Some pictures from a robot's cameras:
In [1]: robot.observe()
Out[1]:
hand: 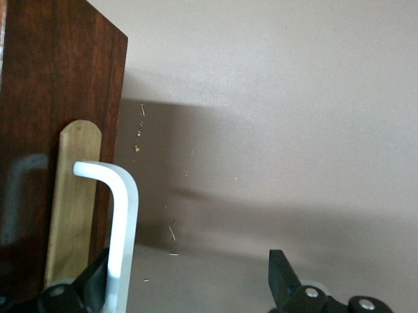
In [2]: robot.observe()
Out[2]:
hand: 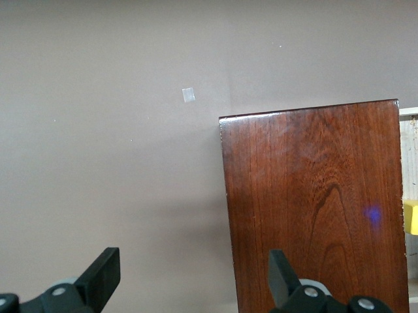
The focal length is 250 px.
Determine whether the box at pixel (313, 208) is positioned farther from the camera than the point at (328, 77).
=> No
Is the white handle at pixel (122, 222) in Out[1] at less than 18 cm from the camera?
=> Yes
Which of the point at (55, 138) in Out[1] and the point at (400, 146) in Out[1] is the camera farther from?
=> point at (400, 146) in Out[1]
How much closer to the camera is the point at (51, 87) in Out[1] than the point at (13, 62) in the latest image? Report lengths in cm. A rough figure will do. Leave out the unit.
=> 45
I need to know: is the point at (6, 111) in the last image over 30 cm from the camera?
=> Yes
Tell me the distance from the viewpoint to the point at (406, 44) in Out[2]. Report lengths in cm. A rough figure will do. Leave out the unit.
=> 55
